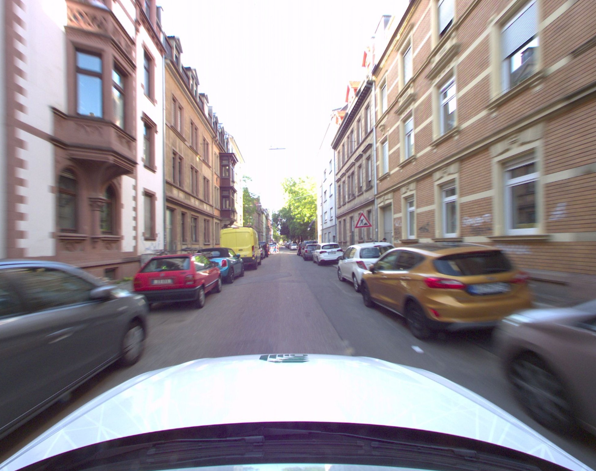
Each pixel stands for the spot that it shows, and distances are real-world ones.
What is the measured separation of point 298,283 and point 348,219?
1564 cm

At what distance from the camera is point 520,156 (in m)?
7.75

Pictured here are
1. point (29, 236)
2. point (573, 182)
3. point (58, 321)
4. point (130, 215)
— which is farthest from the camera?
point (130, 215)

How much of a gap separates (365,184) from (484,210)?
39.8 feet

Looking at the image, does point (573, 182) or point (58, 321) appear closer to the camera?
point (58, 321)

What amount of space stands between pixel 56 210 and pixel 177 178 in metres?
10.3

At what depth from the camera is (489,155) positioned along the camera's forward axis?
8.68 m

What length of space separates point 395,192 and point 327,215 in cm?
2363

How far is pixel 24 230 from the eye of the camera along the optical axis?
6577mm

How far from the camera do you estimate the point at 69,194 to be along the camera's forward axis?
846cm

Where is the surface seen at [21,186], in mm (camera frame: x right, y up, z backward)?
(-6451, 1124, -6506)

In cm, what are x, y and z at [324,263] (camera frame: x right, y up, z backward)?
(181, -200, -2142)

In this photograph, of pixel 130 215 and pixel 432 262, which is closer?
pixel 432 262

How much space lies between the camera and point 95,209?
909 centimetres

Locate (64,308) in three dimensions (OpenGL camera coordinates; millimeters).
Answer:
(-2159, -663, -2579)

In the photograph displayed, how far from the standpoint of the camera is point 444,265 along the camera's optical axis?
4.61m

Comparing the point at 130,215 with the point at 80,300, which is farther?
the point at 130,215

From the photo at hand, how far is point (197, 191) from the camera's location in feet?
71.8

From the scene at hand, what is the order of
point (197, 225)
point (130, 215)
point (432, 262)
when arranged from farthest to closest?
point (197, 225) > point (130, 215) > point (432, 262)

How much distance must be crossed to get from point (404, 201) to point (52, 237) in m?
13.6

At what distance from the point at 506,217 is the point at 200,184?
1962 centimetres

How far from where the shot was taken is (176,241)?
55.8ft

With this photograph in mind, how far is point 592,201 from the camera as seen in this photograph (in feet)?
19.4
